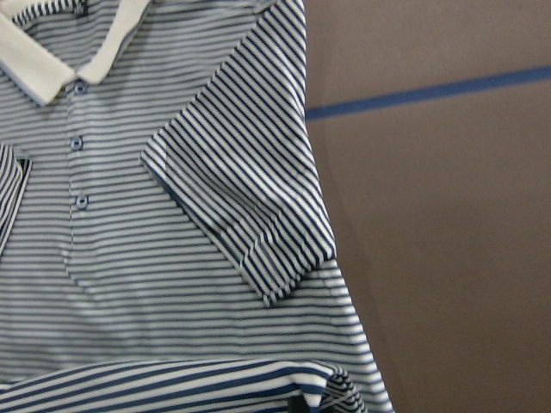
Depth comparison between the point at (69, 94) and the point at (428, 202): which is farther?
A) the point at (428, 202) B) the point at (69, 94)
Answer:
B)
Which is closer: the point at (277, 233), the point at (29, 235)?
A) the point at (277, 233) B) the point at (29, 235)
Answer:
A)
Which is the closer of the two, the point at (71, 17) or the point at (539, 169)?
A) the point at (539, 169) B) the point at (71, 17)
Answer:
A)
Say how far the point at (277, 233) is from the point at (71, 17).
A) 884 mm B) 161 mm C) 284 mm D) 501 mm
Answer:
C)
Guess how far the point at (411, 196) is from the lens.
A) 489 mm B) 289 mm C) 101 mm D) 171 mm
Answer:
B)
